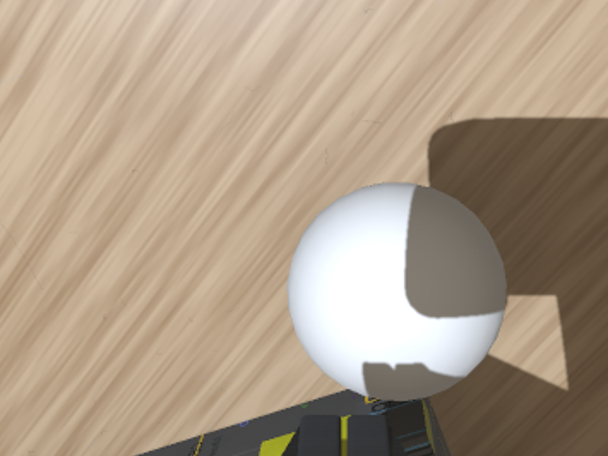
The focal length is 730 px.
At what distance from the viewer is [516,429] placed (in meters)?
0.233

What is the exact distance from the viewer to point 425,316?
163 millimetres

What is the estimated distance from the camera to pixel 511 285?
0.715 ft

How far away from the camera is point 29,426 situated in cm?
24.6

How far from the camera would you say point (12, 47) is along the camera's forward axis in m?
0.208

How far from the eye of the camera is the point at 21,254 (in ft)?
0.745

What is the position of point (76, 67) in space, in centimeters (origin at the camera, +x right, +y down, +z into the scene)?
(-6.4, -4.5, 20.8)

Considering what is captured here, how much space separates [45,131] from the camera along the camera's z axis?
0.703ft

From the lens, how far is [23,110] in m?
0.213
